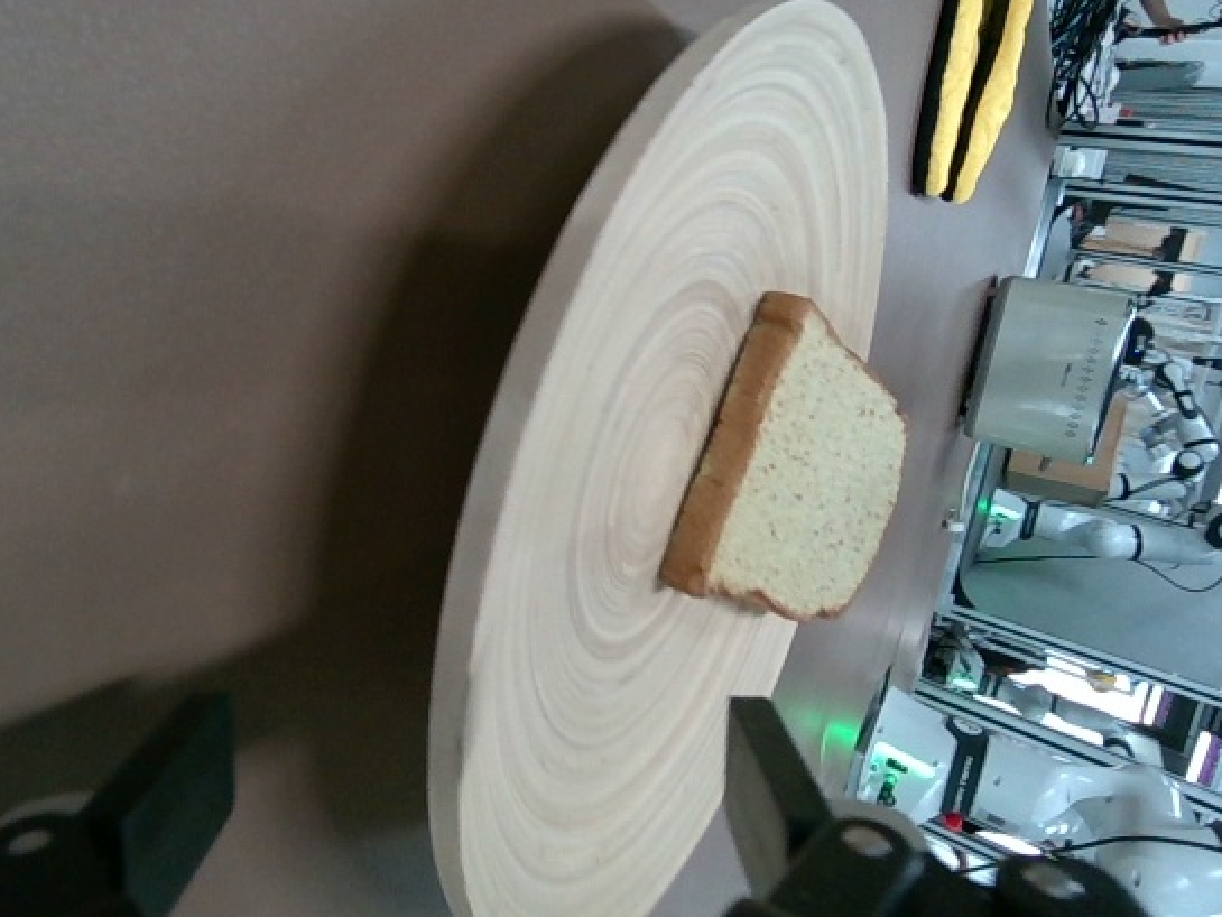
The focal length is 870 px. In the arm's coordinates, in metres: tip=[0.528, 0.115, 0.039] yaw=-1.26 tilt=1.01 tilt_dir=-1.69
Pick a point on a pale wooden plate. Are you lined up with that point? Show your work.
Pale wooden plate: pixel (664, 514)
Where the gripper would land if it went straight down: (463, 707)
Gap right in the image ≈ 0.134 m
Gap up in the image ≈ -0.041 m (as if seen from straight overhead; perspective puts the point's pixel above the landing spot)
Image right, in the arm's axes = (cos(yaw), sin(yaw)) = (cos(-1.26), sin(-1.26)) = (0.306, -0.952)
Image up, in the arm's axes = (-sin(yaw), cos(yaw)) = (0.952, 0.306)
Move = gap right · image right + gap up · image up = 0.134 · (0.306, -0.952) + (-0.041) · (0.952, 0.306) = (0.002, -0.140) m
Target = tip + move = (0.528, 0.115) + (0.002, -0.140) = (0.530, -0.025) m
Distance to move = √(0.002² + (-0.140)²) = 0.140 m
Lined up (within 0.02 m)? 0.140 ≥ 0.02, so no
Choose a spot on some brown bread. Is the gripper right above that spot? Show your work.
Brown bread: pixel (799, 480)
Where the gripper would land if it went straight down: (463, 707)
Gap right in the image ≈ 0.203 m
Gap up in the image ≈ -0.056 m (as if seen from straight overhead; perspective puts the point's pixel above the landing spot)
Image right, in the arm's axes = (cos(yaw), sin(yaw)) = (cos(-1.26), sin(-1.26)) = (0.306, -0.952)
Image up, in the arm's axes = (-sin(yaw), cos(yaw)) = (0.952, 0.306)
Move = gap right · image right + gap up · image up = 0.203 · (0.306, -0.952) + (-0.056) · (0.952, 0.306) = (0.009, -0.210) m
Target = tip + move = (0.528, 0.115) + (0.009, -0.210) = (0.537, -0.095) m
Distance to move = √(0.009² + (-0.210)²) = 0.210 m
Lined up (within 0.02 m)? 0.210 ≥ 0.02, so no
